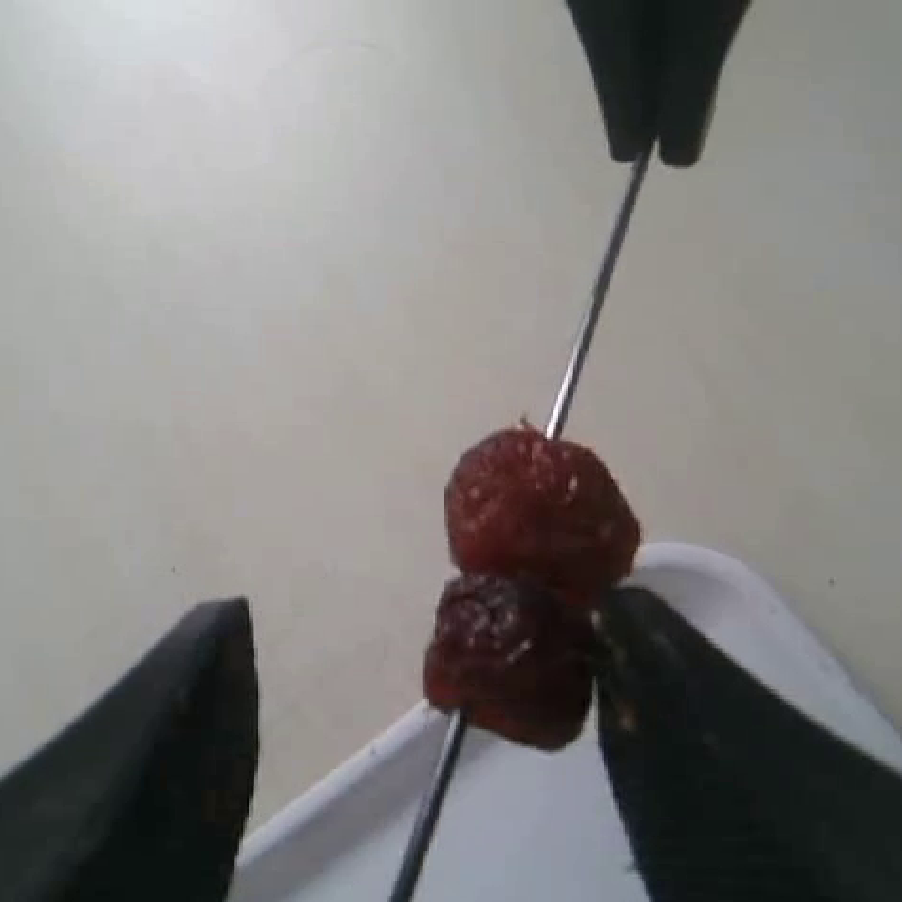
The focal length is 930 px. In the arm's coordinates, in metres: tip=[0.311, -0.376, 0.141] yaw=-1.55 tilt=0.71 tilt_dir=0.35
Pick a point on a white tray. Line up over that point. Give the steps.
White tray: at (530, 836)
Going straight down, the gripper lands at: (423, 662)
Gap right in the image ≈ -0.011 m, after correcting for the viewing angle (in raw pixels, the point is right of the landing spot)
Gap up in the image ≈ -0.038 m
Image right, in the arm's axes = (cos(yaw), sin(yaw)) = (cos(-1.55), sin(-1.55)) = (0.021, -1.000)
Image up, in the arm's axes = (-sin(yaw), cos(yaw)) = (1.000, 0.021)
Move = gap right · image right + gap up · image up = -0.011 · (0.021, -1.000) + (-0.038) · (1.000, 0.021) = (-0.038, 0.010) m
Target = tip + move = (0.311, -0.376) + (-0.038, 0.010) = (0.273, -0.366) m
Length of the move = √((-0.038)² + 0.010²) = 0.039 m
Lined up to begin with (within 0.02 m)? 0.039 ≥ 0.02, so no
